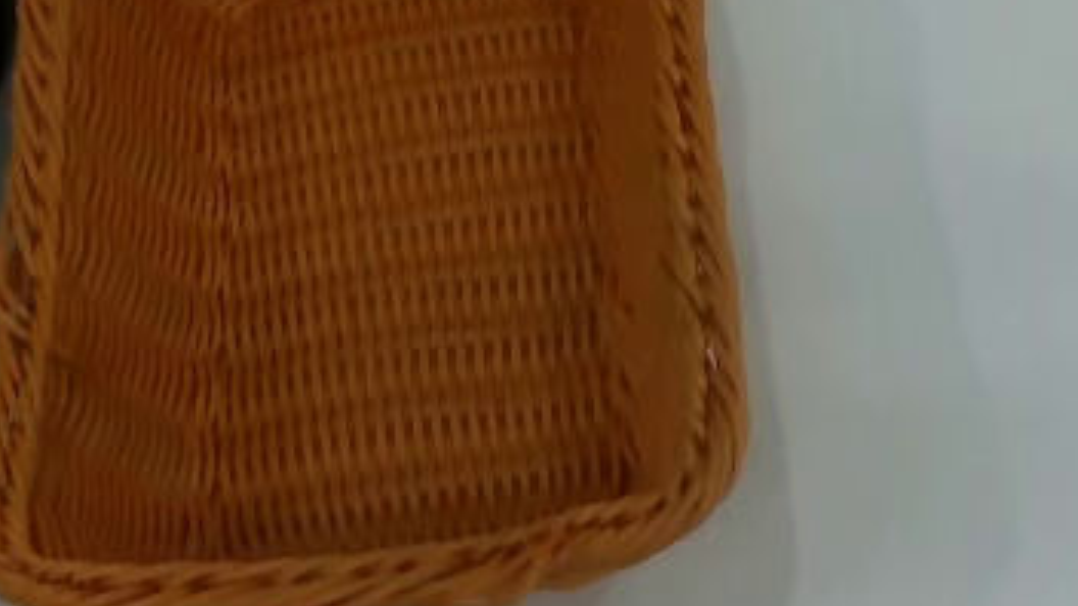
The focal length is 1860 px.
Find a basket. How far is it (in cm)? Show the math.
Pixel: (362, 283)
Endpoints: (10, 172), (714, 143)
Size in pixels = √((714 - 10)² + (172 - 143)²) = 705 px
Real size ≈ 19.9 cm
Distance from the camera = focal length × real size / size in pixels = 1860 × 19.9 / 705 = 52.5 cm
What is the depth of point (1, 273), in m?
0.509
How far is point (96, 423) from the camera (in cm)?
51.1
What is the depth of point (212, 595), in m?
0.436
